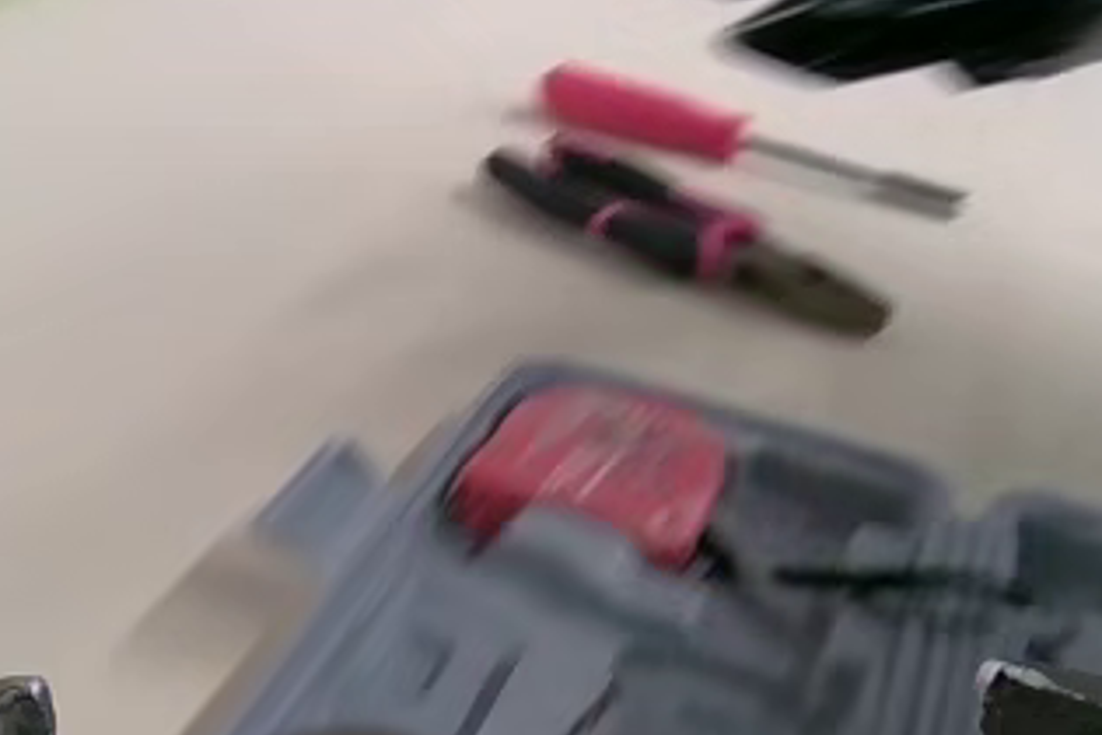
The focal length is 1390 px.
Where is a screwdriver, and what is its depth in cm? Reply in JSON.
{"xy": [592, 103], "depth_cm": 57.1}
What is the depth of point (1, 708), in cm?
9.5
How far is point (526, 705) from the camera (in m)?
0.285
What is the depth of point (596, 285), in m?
0.468
